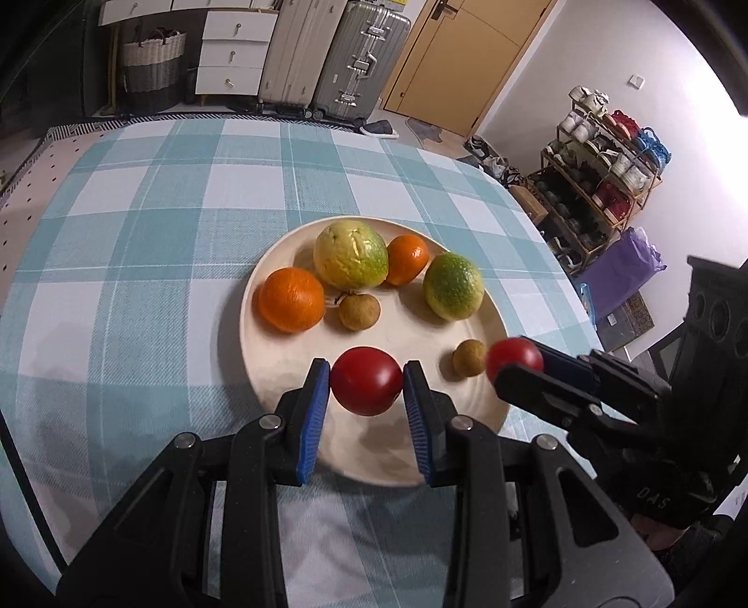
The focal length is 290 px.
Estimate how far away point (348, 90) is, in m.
1.419
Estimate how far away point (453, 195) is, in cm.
42.0
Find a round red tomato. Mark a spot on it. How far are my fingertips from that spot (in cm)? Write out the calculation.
Where the fingertips would meet: at (367, 368), depth ≈ 13.1 cm
Round red tomato: at (367, 381), depth ≈ 12.1 cm
Ahead = object depth − fingertip depth = 12.1 − 13.1 = -1.0 cm
Right of the fingertips ≈ 0.0 cm
Down from the fingertips ≈ 0.4 cm
Total distance = √(ahead² + right² + down²) = √((-1.0)² + 0.0² + 0.4²) = 1.1 cm
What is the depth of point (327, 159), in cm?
35.2
